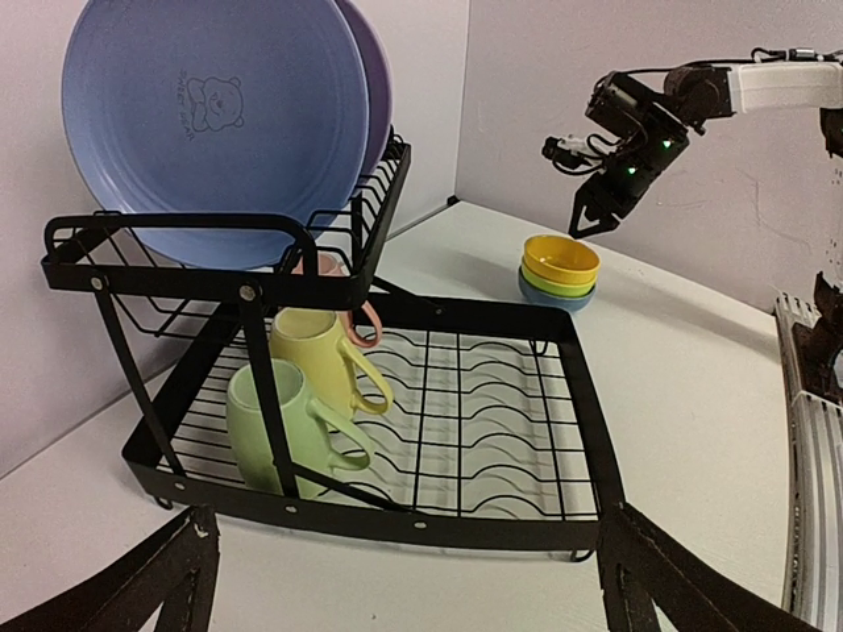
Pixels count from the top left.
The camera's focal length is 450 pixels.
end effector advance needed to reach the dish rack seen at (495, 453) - 25 cm
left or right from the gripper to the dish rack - right
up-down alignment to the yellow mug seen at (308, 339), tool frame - down: 9 cm
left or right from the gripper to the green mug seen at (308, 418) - left
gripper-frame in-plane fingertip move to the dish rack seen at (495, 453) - right: 8 cm and down: 21 cm
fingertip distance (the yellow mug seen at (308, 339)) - 28 cm
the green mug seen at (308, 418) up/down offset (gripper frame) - down: 12 cm
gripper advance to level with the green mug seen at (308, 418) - 19 cm
